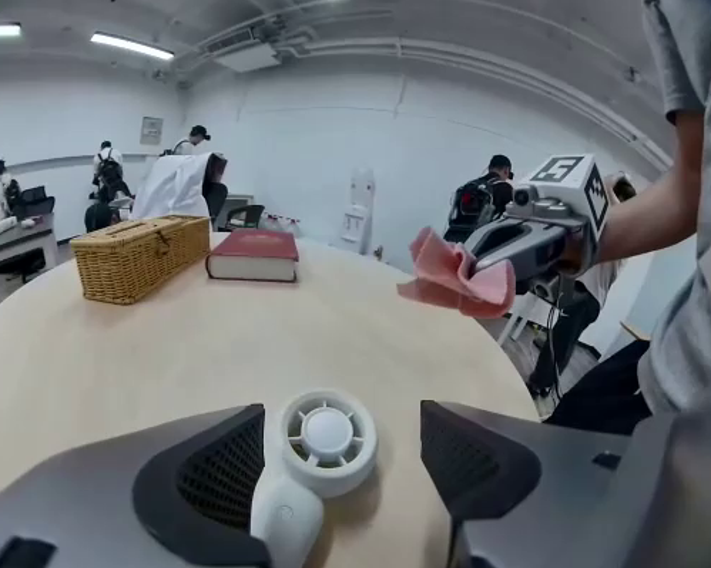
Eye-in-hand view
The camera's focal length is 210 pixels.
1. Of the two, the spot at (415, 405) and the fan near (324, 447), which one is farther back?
the spot at (415, 405)
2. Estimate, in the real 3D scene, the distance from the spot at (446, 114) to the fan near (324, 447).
320.8 centimeters
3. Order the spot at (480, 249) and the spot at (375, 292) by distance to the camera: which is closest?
the spot at (480, 249)
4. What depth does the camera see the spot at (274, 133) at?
277.7 centimeters
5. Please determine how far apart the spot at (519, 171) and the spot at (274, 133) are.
333.7 centimeters
